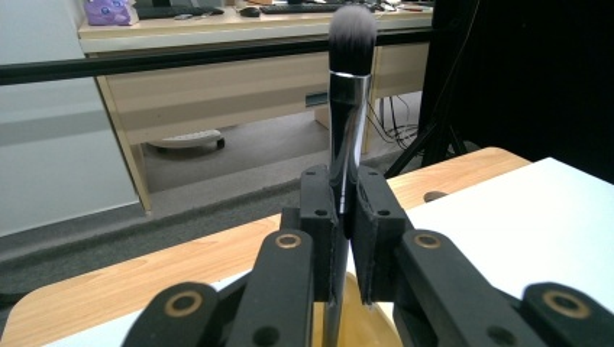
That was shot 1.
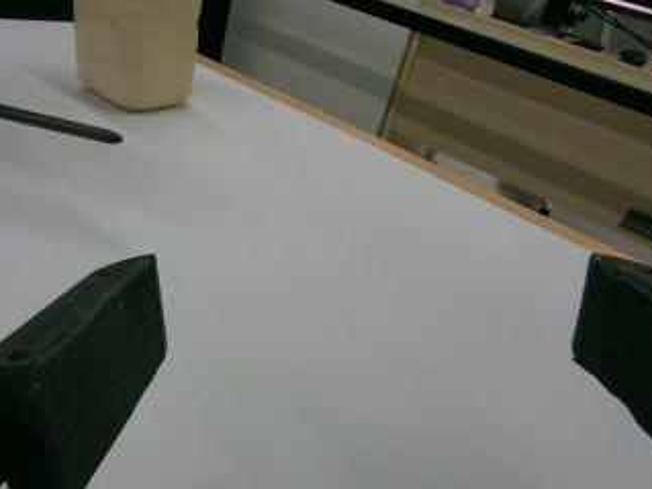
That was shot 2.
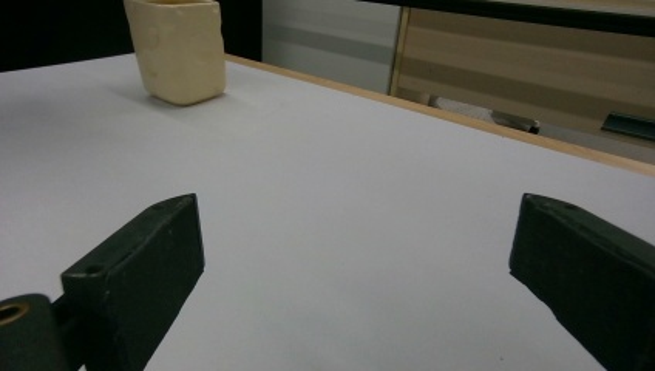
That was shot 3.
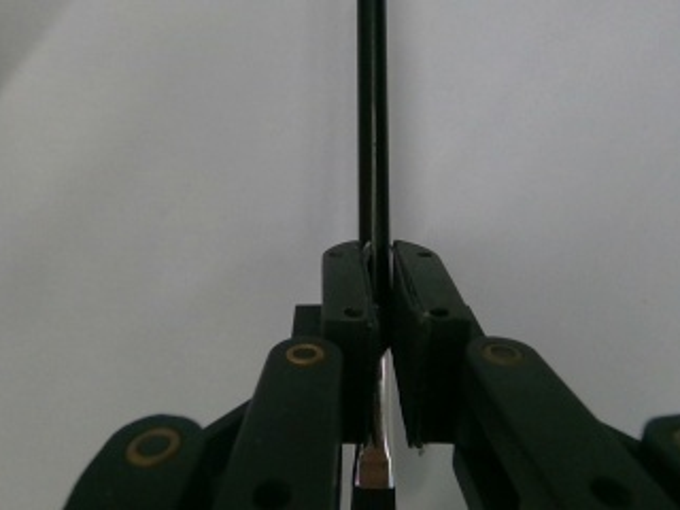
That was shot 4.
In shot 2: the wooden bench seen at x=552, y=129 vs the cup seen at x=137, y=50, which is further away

The wooden bench.

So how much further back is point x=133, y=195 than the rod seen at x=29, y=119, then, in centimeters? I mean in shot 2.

5.5cm.

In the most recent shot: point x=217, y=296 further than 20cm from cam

No.

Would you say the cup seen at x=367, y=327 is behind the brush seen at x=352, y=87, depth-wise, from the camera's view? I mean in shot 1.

Yes.

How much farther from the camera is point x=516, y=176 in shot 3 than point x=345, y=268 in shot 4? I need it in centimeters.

21.8cm.

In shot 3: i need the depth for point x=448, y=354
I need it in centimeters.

16.0cm.

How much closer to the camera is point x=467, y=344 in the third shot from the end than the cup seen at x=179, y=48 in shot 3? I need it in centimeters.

11.4cm.

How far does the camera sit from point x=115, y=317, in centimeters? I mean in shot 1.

31.7cm.

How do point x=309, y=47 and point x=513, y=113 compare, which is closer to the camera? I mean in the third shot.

Point x=513, y=113.

